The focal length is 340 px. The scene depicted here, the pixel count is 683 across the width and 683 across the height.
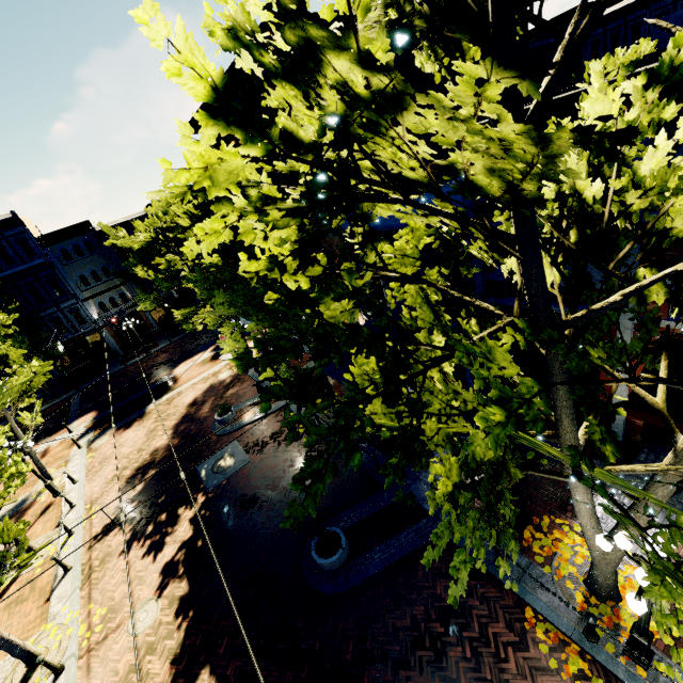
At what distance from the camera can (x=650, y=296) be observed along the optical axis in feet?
13.7

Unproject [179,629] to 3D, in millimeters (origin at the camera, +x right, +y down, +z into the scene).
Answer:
(-4638, 8251, 9797)

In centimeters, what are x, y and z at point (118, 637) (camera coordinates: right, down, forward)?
(-660, 879, 1013)

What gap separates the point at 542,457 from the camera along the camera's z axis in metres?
10.7

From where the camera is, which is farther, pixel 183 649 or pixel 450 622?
pixel 183 649

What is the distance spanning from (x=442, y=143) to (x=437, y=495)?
381cm

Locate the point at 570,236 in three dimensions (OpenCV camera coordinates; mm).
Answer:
(3647, -1675, 5441)

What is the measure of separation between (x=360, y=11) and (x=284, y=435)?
15088 millimetres

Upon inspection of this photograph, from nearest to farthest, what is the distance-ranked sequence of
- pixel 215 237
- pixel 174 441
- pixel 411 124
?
1. pixel 411 124
2. pixel 215 237
3. pixel 174 441

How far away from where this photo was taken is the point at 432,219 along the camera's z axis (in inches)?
174

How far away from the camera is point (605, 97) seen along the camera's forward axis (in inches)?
150

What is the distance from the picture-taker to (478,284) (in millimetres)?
11430

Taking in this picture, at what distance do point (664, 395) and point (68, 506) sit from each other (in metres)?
21.9

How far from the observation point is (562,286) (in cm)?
945

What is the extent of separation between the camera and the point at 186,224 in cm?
1584

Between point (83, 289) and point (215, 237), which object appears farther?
point (83, 289)

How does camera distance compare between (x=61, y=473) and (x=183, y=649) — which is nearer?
(x=183, y=649)

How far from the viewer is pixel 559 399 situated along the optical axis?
548 cm

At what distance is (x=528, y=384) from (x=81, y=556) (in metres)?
17.5

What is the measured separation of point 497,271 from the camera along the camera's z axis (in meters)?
10.8

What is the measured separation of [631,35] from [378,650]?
49.8 meters

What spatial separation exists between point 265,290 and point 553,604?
30.6 feet

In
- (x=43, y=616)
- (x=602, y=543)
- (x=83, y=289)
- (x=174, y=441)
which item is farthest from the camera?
(x=83, y=289)
